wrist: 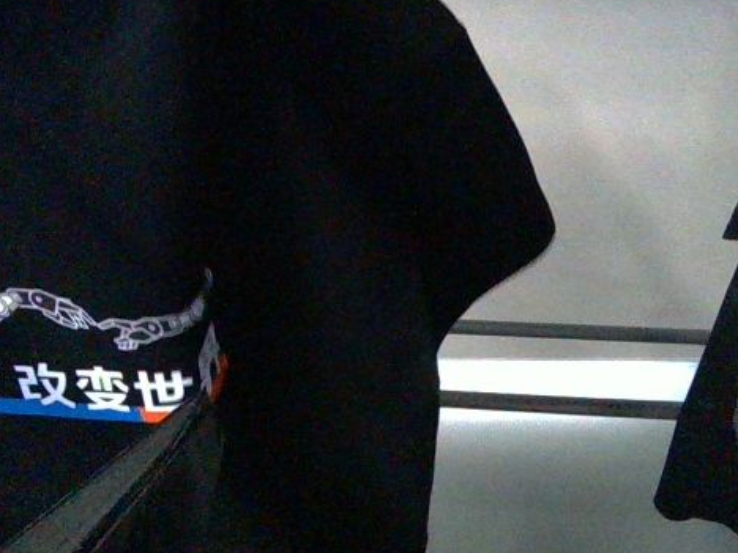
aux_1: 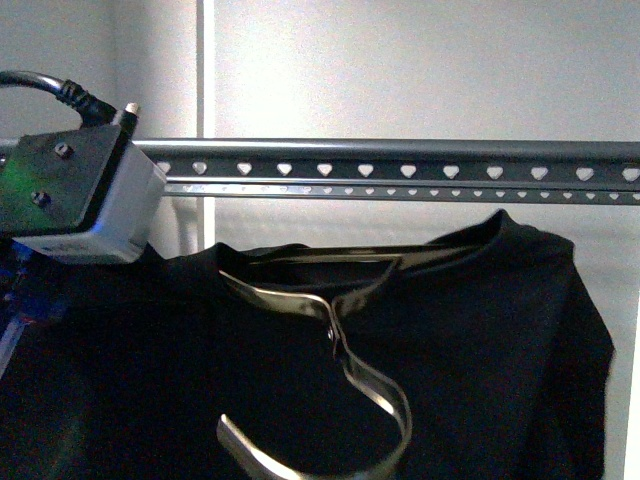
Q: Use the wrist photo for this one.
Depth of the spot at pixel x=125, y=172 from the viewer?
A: Roughly 21.6 centimetres.
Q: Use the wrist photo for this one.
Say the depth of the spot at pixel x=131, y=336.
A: Roughly 26.7 centimetres.
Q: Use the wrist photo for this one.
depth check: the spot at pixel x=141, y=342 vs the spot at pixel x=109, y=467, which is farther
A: The spot at pixel x=141, y=342.
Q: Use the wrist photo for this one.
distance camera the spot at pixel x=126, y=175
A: Roughly 21.7 centimetres.
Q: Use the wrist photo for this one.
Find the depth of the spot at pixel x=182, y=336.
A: Roughly 26.6 centimetres.
